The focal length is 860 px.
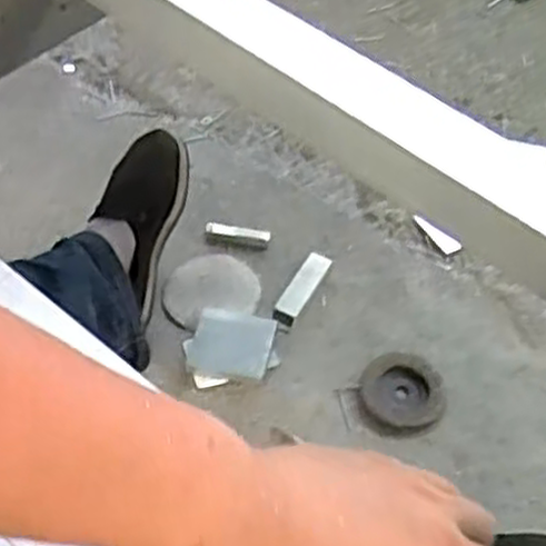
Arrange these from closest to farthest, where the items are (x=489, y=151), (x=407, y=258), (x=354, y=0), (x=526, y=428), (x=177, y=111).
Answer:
(x=489, y=151)
(x=526, y=428)
(x=407, y=258)
(x=177, y=111)
(x=354, y=0)

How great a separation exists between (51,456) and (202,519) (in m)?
0.058

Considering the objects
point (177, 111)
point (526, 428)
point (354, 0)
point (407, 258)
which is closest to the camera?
point (526, 428)

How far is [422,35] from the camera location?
144.0cm

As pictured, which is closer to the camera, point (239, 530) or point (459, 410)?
point (239, 530)

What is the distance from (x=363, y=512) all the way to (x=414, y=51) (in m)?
1.210

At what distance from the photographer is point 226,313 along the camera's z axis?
3.344 ft

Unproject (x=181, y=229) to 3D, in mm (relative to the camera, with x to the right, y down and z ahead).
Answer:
(-117, -55, 1107)

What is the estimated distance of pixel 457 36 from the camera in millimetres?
1447

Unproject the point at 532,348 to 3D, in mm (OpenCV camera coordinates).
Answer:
(313, 92, 1031)

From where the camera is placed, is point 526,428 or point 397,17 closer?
point 526,428

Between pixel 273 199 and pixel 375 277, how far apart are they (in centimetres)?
18.8

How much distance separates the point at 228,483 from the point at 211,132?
100.1 centimetres

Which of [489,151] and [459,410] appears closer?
[489,151]

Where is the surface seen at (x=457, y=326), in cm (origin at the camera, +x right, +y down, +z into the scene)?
(22.7, 6.7, 105.3)

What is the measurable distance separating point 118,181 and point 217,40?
48.9cm

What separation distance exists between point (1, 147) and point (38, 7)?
491mm

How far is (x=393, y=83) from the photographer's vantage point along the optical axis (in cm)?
57.1

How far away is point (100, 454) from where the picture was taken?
28.0 cm

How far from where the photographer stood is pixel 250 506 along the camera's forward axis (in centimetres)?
30.8

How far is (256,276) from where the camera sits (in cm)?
108.4

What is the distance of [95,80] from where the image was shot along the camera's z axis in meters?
1.307

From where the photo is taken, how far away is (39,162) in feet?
3.860
